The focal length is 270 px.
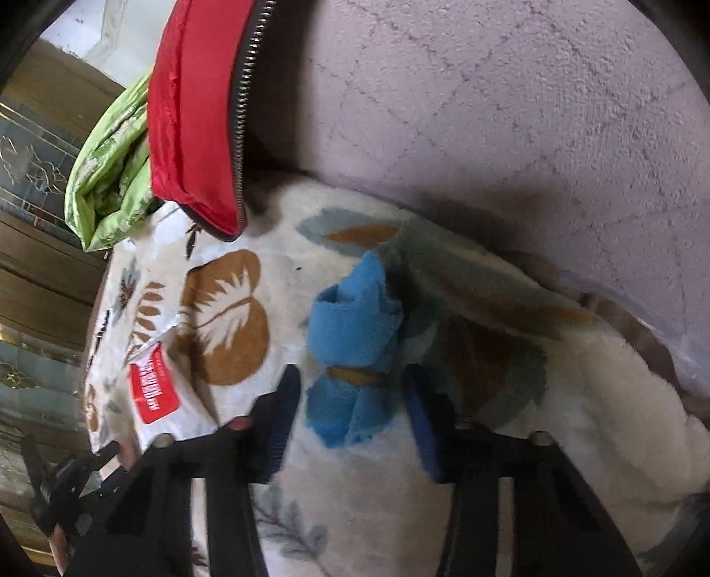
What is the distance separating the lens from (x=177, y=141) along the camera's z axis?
0.389ft

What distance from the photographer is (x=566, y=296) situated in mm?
81

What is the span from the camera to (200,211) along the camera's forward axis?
0.18 metres

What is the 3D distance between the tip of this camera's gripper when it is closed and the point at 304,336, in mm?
38

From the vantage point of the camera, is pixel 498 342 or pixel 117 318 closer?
pixel 498 342

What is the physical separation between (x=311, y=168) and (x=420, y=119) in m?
0.08

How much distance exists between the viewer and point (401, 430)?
0.356ft

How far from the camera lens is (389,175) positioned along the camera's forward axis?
4.46 inches

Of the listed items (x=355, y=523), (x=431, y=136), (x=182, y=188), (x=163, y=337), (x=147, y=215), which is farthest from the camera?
(x=147, y=215)

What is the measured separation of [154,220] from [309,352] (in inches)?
12.82

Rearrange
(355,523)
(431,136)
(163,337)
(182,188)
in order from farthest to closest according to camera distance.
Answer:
(163,337), (182,188), (355,523), (431,136)

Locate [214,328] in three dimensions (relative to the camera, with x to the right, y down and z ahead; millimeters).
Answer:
(-109, 22, 197)

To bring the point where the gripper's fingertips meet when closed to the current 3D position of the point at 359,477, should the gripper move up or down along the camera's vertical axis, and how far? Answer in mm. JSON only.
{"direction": "down", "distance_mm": 48}

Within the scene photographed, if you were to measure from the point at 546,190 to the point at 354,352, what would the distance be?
8.9cm

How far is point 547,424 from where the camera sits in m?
0.08

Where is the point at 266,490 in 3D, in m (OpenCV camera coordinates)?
(-0.053, 0.117, 0.133)

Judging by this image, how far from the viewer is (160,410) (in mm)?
146

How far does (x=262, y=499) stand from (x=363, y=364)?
12.5 cm

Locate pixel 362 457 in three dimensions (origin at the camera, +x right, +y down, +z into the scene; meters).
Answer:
(0.005, 0.073, 0.113)

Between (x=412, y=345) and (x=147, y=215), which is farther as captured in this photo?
(x=147, y=215)

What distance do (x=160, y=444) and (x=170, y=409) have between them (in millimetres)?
112

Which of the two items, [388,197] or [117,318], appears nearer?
[388,197]

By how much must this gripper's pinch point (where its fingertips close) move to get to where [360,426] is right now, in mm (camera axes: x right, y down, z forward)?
(2, 9, -37)

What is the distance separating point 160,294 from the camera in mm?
260

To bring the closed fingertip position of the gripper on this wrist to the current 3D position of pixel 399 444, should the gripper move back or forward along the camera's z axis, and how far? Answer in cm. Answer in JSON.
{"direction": "back", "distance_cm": 2.2}

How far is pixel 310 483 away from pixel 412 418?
0.249 ft

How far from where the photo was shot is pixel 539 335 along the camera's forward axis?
0.281 feet
